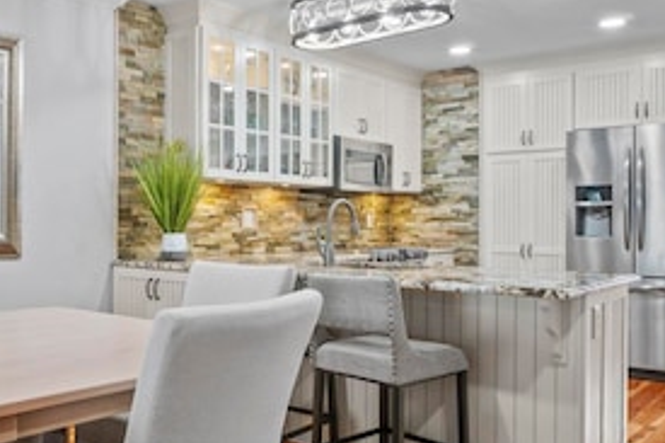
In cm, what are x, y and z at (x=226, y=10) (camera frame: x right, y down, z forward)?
(-64, -123, 432)

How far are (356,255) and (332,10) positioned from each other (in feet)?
8.29

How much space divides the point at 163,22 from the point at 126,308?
171 cm

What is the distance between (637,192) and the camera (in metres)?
5.35

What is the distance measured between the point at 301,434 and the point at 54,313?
1.42m

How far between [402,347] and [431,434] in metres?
0.66

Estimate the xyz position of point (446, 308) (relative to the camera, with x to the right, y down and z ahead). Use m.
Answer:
(0.44, 0.35, 3.12)

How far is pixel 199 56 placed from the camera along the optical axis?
4212 millimetres

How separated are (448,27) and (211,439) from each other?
13.3 ft

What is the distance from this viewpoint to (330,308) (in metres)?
2.86

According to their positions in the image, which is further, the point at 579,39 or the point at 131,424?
the point at 579,39

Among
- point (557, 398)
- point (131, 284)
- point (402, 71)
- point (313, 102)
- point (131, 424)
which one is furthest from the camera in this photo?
point (402, 71)

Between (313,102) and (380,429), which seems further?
(313,102)

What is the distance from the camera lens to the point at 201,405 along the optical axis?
4.55 feet

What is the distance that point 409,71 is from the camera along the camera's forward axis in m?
6.28

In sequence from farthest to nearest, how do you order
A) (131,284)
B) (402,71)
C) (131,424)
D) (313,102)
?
1. (402,71)
2. (313,102)
3. (131,284)
4. (131,424)

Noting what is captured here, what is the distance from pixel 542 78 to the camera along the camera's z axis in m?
5.86

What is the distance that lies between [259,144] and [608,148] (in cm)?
246

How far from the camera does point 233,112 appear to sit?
175 inches

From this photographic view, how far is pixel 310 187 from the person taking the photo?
5.36 meters

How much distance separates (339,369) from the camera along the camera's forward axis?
281 cm

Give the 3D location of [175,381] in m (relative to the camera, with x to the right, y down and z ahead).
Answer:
(-0.29, 0.29, 1.33)

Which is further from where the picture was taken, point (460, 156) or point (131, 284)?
point (460, 156)
